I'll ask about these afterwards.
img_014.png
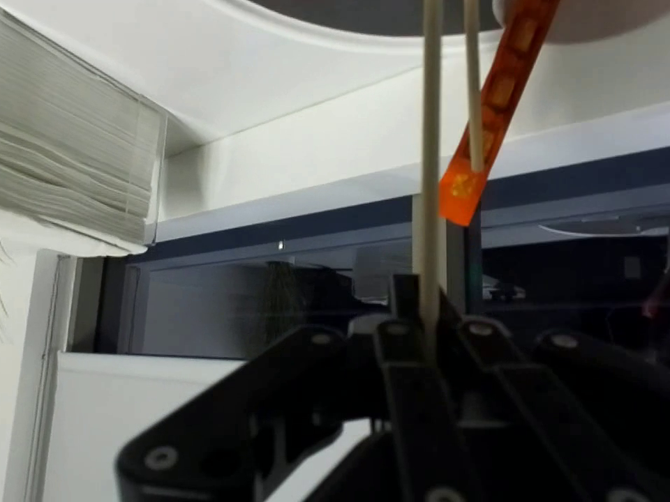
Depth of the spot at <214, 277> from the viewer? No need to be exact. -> That's 1478 millimetres.
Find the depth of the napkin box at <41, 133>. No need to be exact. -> 491 millimetres.
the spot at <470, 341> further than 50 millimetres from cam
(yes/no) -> yes
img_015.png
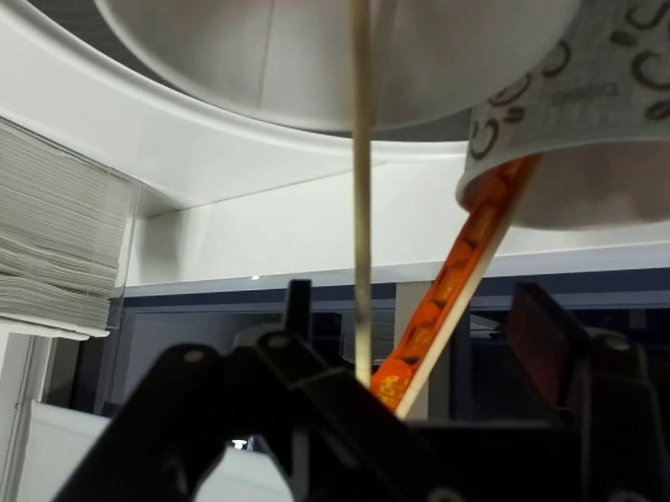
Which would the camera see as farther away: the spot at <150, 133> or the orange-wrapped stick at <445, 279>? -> The spot at <150, 133> lies farther out.
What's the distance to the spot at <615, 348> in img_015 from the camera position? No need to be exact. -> The camera is 122 millimetres from the spot at <615, 348> in img_015.
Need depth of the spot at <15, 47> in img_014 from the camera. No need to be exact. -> Roughly 470 millimetres.
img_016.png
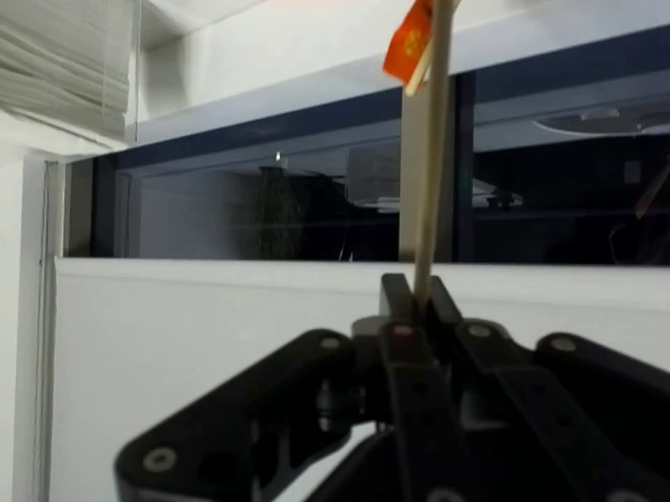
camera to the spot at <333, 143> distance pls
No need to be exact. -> Around 900 millimetres.
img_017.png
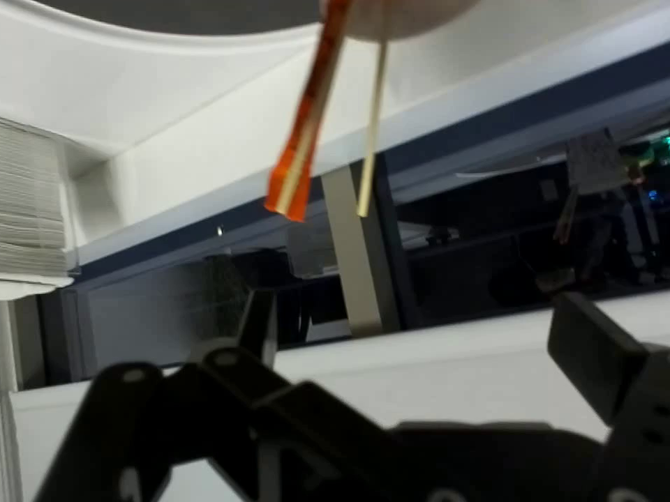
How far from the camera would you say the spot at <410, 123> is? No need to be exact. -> The spot at <410, 123> sits about 535 millimetres away.
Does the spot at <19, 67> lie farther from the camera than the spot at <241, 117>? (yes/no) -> no
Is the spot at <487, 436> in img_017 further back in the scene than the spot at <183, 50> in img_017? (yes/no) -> no
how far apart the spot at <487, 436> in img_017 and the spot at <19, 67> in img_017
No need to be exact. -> I'd say 532 millimetres.
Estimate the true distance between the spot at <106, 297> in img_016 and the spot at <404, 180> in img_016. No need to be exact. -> About 673 millimetres, straight-line.
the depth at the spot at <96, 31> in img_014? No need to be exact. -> It's 480 millimetres away.
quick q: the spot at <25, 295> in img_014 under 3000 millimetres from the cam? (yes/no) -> yes
